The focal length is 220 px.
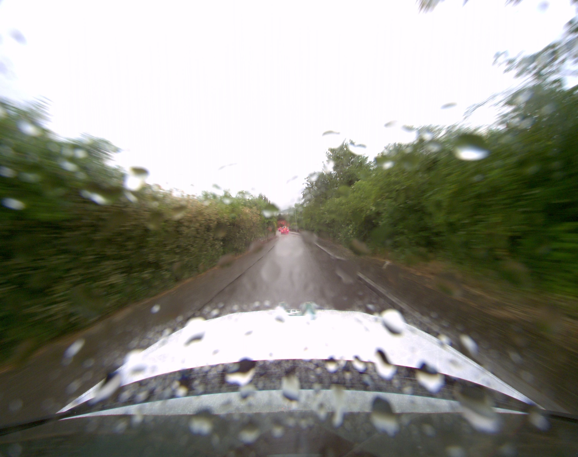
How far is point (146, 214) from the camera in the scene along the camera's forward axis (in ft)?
13.4

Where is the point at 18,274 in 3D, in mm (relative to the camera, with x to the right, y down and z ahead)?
(-3331, 568, 2628)

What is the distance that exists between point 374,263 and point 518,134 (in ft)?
18.7

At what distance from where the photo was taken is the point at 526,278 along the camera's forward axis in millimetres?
3471

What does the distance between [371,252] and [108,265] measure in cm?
864

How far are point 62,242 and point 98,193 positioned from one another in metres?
0.90

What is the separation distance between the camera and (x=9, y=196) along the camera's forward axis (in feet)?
7.63

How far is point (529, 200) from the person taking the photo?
3240mm

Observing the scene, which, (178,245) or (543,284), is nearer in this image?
(543,284)

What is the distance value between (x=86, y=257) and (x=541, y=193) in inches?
269

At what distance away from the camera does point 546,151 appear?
302cm

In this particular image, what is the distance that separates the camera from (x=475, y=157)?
3791mm

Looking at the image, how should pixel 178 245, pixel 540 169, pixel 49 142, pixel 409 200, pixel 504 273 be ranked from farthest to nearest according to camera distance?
pixel 409 200 > pixel 178 245 > pixel 504 273 > pixel 540 169 > pixel 49 142

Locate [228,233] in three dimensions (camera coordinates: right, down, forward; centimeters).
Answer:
(-334, 32, 1120)

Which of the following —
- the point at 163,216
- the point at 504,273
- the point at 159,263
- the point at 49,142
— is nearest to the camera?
the point at 49,142

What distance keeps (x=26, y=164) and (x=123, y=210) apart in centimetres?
139

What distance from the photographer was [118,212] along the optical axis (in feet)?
11.5

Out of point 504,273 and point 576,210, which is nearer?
point 576,210

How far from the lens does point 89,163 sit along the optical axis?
282cm

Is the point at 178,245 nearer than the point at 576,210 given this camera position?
No

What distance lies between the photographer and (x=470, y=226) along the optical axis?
13.0 ft

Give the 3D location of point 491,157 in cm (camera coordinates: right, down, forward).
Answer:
(354, -123, 386)

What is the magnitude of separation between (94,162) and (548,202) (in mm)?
6197
